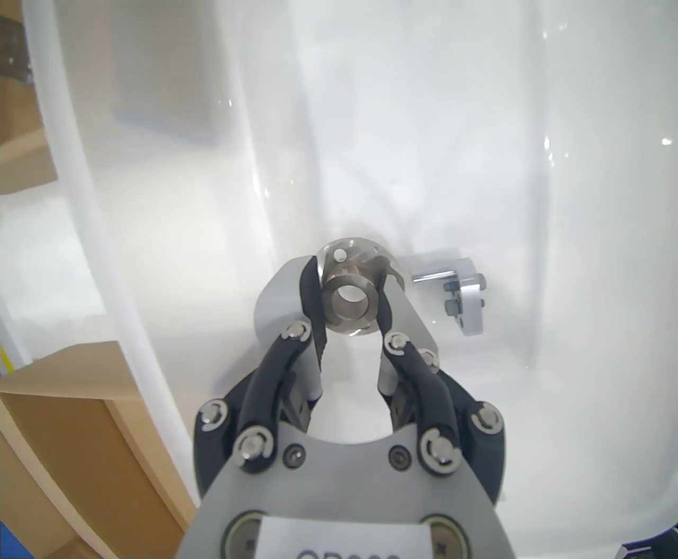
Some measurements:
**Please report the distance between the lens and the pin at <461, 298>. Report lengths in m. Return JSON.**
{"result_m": 0.133}

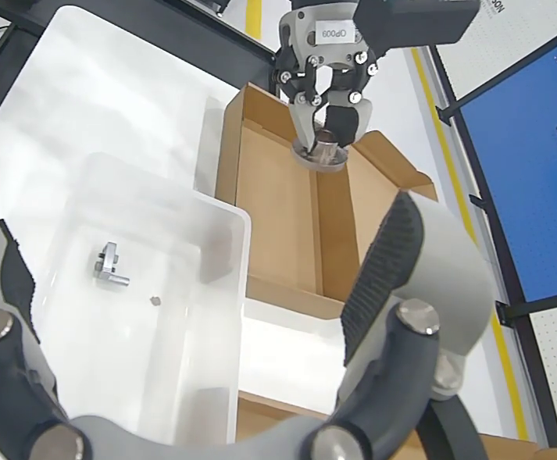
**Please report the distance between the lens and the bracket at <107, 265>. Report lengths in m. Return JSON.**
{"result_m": 0.385}

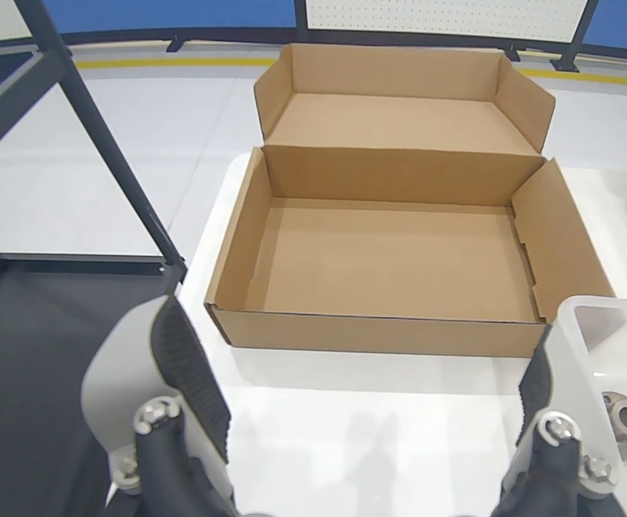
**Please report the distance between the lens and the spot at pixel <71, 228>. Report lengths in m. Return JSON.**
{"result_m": 1.249}

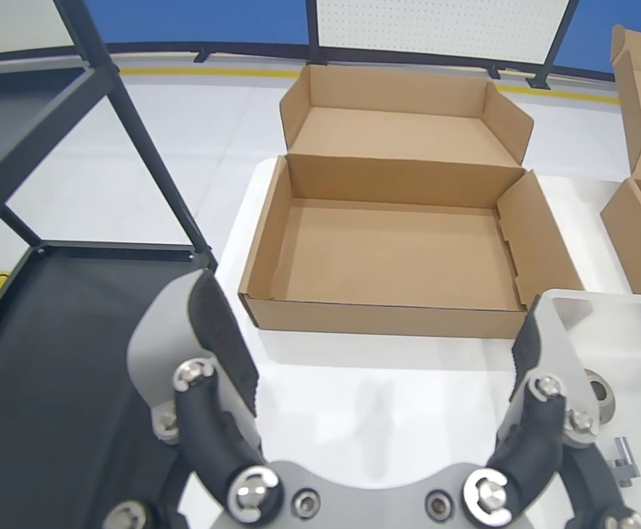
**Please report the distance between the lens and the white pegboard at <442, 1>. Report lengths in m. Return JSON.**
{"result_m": 1.421}

